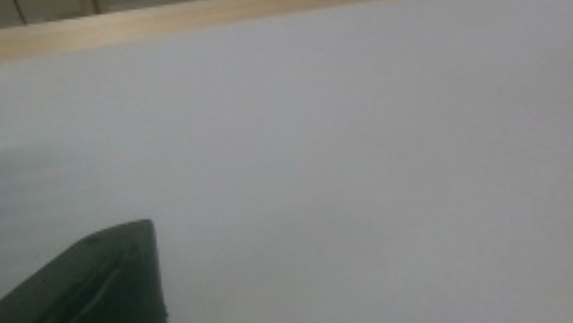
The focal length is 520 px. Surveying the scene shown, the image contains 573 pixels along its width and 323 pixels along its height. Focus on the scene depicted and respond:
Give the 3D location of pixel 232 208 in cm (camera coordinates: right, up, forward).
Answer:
(-2.5, -2.3, 25.3)

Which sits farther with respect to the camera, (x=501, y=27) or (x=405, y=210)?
(x=501, y=27)

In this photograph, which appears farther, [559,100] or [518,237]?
[559,100]

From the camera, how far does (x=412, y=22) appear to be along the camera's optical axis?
1.403ft

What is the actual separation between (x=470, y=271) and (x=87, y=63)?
0.881 feet

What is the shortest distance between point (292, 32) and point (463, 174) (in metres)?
0.186

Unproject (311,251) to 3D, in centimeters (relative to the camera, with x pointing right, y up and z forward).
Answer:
(1.2, -4.1, 23.2)

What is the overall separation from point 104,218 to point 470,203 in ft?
0.582

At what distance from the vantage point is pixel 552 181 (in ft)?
0.906

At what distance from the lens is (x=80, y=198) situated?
256 mm

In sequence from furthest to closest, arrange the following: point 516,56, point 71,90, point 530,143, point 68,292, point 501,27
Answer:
point 501,27 → point 516,56 → point 71,90 → point 530,143 → point 68,292

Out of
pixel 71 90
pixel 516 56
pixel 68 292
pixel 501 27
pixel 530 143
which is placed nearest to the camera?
pixel 68 292

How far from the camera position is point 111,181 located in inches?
10.52

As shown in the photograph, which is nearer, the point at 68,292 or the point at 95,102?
the point at 68,292

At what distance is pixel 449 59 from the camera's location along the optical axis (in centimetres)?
38.4

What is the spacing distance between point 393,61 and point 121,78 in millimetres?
182

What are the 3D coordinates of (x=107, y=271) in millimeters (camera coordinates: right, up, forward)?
(-26, -16, 78)

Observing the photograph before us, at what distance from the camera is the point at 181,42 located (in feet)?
1.257

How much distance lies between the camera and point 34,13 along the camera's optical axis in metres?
1.363

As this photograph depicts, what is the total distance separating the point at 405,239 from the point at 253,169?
8.7cm

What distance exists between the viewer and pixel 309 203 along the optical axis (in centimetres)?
25.8

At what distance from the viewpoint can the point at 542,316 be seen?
0.205 metres

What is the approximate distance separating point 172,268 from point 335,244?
0.235ft
